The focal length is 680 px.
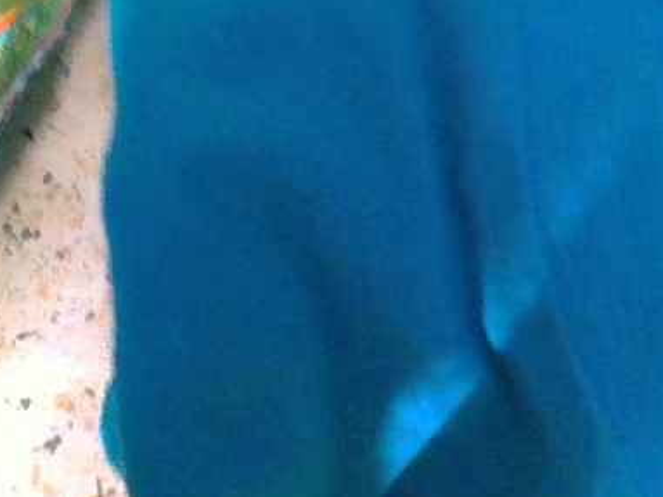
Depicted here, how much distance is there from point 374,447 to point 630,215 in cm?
5.3

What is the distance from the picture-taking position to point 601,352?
0.348 feet

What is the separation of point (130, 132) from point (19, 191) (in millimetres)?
32

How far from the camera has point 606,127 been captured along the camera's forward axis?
0.107 m

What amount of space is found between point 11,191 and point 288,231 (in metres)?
0.053

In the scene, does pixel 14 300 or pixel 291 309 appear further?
pixel 14 300

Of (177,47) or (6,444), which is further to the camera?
(6,444)

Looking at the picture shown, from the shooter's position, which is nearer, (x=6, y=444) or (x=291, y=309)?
(x=291, y=309)

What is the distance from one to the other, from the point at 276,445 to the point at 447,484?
1.08 inches

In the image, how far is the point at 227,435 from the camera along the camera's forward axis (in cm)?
8.5

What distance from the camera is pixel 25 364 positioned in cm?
11.5

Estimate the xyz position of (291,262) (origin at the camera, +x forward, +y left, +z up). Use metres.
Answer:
(0.095, 0.006, -0.002)

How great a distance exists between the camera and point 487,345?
4.06 inches

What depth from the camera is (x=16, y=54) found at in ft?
0.326

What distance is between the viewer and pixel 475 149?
4.11 inches

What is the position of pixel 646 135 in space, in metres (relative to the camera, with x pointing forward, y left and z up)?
(0.108, -0.048, 0.017)

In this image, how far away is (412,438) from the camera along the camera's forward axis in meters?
0.098

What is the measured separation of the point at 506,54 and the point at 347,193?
0.032m

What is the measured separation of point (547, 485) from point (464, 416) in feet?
0.054

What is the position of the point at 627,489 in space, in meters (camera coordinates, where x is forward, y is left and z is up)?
(0.105, -0.045, -0.037)

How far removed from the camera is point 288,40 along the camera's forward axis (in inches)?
3.89
